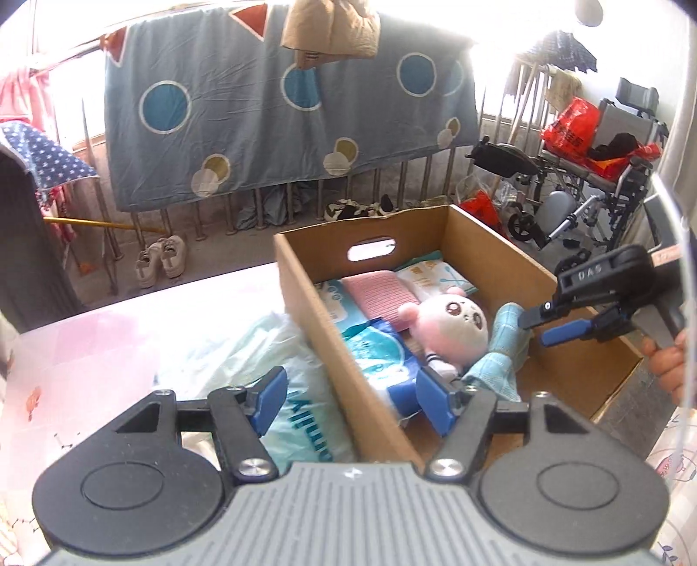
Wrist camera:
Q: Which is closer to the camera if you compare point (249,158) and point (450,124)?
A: Point (249,158) is the nearer one.
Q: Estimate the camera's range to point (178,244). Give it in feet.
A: 4.0 feet or so.
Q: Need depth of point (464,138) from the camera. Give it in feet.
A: Somewhere near 4.9 feet.
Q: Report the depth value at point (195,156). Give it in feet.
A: I'd estimate 3.6 feet.
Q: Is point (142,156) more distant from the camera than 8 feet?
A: no
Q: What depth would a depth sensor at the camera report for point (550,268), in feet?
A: 4.5 feet, roughly.
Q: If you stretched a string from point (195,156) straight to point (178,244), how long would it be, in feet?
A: It comes to 1.2 feet.
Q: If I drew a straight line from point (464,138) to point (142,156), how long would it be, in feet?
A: Around 5.0 feet, point to point.
